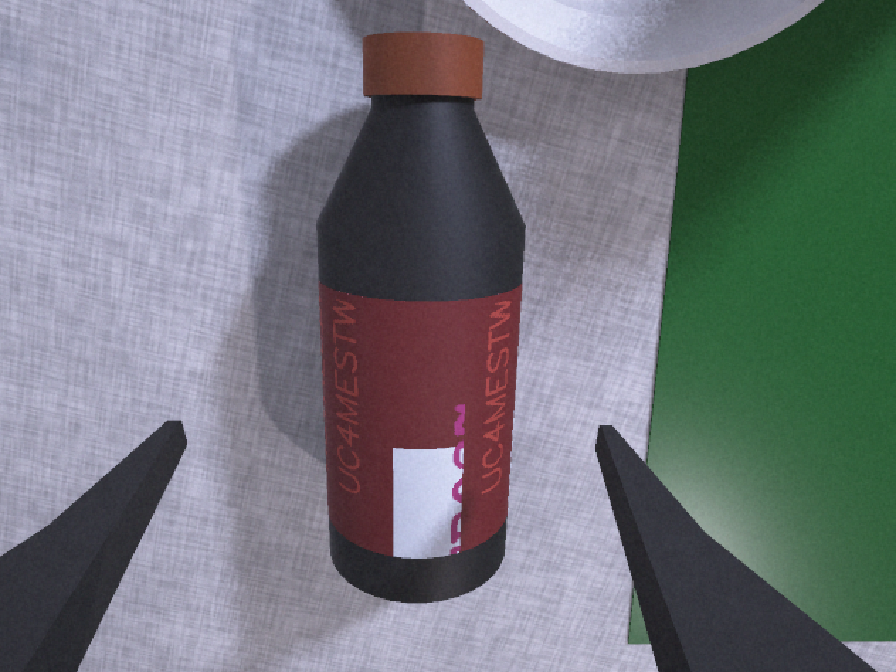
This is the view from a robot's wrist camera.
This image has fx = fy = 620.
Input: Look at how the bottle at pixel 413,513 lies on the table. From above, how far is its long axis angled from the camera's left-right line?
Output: Roughly 89°
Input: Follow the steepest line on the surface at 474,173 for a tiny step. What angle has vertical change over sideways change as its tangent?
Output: Roughly 46°
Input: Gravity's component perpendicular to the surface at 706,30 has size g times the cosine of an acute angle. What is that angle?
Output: Roughly 42°
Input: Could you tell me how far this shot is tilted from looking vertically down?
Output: Roughly 18°
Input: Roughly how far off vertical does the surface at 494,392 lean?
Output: Roughly 44°
